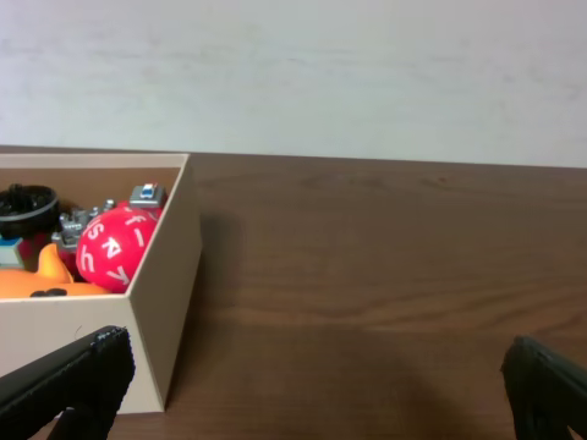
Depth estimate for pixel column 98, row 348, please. ~89 millimetres
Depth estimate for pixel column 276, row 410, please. ~259 millimetres
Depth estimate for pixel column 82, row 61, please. ~554 millimetres
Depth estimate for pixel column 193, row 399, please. ~266 millimetres
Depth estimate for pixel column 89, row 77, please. ~565 millimetres
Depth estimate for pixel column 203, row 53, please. ~538 millimetres
